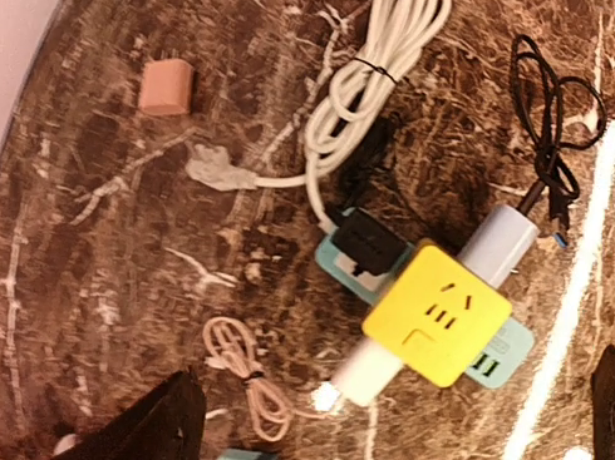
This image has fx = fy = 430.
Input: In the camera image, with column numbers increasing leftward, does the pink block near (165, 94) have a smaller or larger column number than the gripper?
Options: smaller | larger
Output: larger
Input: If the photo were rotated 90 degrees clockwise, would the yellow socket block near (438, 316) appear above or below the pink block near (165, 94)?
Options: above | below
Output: below
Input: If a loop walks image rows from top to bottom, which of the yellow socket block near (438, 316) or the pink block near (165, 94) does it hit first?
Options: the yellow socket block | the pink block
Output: the pink block
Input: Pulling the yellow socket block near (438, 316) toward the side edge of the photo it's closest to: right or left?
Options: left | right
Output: right
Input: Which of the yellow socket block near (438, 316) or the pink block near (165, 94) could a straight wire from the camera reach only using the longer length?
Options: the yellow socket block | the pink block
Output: the pink block
